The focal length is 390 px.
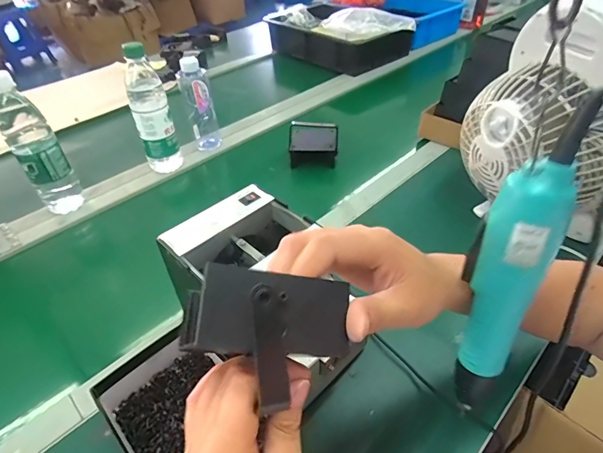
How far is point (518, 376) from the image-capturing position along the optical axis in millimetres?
412

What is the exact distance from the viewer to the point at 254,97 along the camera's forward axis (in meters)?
1.341

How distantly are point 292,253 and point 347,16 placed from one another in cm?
108.9

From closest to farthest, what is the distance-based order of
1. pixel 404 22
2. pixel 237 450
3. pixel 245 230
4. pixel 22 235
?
pixel 237 450 < pixel 245 230 < pixel 22 235 < pixel 404 22

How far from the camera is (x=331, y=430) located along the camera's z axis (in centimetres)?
44.2

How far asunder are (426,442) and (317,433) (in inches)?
4.69

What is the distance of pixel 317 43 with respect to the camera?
1.132m

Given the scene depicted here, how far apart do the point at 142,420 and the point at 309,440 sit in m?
0.182

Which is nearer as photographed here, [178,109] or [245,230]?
[245,230]

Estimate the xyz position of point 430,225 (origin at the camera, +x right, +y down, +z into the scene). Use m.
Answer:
(0.243, -0.002, 0.729)

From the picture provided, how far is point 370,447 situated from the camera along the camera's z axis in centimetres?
43.3

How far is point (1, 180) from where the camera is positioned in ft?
2.801

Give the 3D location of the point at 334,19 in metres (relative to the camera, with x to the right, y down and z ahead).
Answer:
(0.097, -0.615, 1.155)

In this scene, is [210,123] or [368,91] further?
[368,91]

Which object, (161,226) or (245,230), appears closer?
(245,230)

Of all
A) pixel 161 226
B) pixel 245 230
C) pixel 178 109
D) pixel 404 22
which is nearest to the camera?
pixel 245 230

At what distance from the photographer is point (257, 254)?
15.08 inches

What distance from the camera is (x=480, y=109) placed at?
0.539 meters

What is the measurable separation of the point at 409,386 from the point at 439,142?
21.02 inches

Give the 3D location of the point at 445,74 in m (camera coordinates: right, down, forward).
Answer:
(0.509, -0.535, 1.372)

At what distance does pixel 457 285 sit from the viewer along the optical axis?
0.875 ft

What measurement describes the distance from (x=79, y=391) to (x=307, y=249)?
1.191ft

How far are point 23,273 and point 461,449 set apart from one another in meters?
0.747
